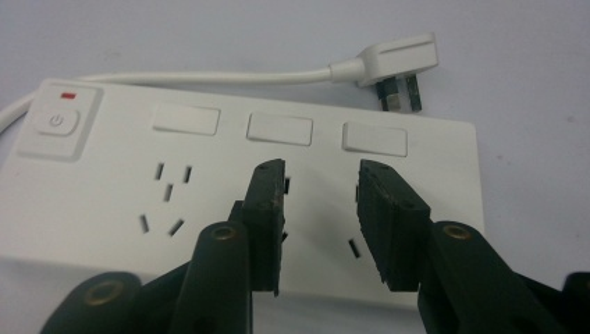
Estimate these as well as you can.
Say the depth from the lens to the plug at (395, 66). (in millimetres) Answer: About 144 millimetres.
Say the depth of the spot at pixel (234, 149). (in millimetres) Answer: About 138 millimetres.
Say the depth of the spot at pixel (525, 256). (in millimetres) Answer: About 146 millimetres.
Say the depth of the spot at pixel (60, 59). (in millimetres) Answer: About 182 millimetres.
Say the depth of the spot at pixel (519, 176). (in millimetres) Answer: About 160 millimetres.
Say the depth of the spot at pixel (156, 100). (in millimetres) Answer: About 145 millimetres.
